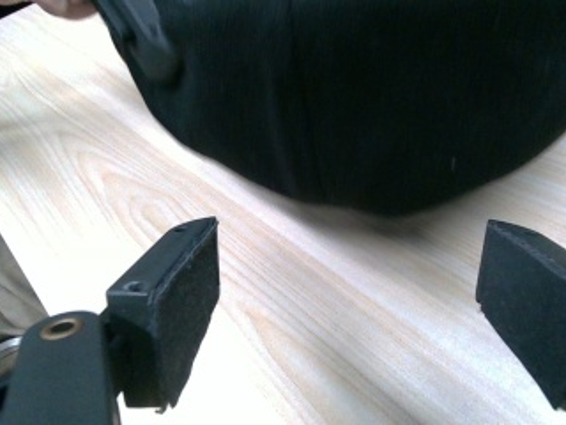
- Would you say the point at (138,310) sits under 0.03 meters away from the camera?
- no
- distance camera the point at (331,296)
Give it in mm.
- 167 millimeters
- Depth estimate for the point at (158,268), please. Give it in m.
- 0.074 meters
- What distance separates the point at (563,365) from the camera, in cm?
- 6.7 centimeters
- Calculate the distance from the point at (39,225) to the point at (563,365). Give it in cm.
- 27.4 centimeters
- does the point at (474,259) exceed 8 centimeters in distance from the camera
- yes
